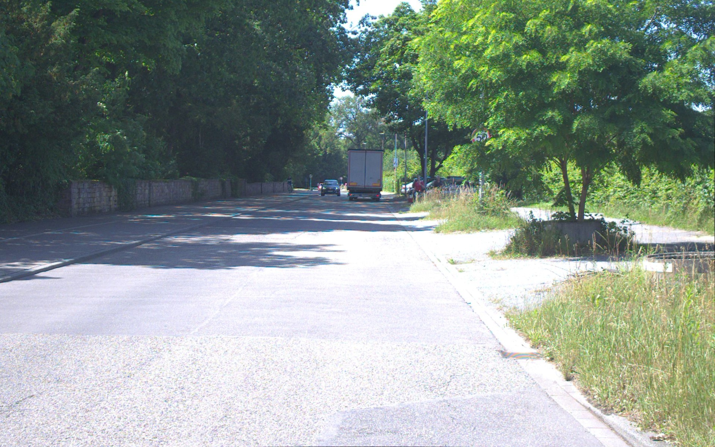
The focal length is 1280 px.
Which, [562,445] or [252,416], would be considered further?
[252,416]

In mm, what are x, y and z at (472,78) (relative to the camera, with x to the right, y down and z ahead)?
(2138, -2532, 23215)

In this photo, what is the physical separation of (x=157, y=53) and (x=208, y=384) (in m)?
35.2

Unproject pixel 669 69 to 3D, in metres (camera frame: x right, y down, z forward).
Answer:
(5.63, -2.67, 22.83)

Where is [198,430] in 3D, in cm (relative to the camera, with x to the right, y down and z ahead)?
(-93, 124, 753)

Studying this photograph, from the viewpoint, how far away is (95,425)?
303 inches

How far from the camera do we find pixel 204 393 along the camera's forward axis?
8.81m

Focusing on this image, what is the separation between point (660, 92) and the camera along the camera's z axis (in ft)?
71.2

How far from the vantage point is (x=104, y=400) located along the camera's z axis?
8496 millimetres

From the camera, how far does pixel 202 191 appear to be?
70.8 m

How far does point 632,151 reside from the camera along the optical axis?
24.7 m

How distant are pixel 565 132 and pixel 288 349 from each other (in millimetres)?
12048

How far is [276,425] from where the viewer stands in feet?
25.6

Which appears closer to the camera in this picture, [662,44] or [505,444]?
[505,444]

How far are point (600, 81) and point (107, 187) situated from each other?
26429 mm

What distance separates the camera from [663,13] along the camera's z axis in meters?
23.5

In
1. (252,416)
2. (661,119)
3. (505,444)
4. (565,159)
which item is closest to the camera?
(505,444)

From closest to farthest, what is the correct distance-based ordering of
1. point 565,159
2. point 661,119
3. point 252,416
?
point 252,416
point 661,119
point 565,159

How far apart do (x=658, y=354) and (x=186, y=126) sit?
192 ft

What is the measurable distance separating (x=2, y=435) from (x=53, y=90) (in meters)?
24.7

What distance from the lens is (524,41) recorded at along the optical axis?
74.3 feet

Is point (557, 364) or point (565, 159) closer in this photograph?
point (557, 364)

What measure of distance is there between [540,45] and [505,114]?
2018mm
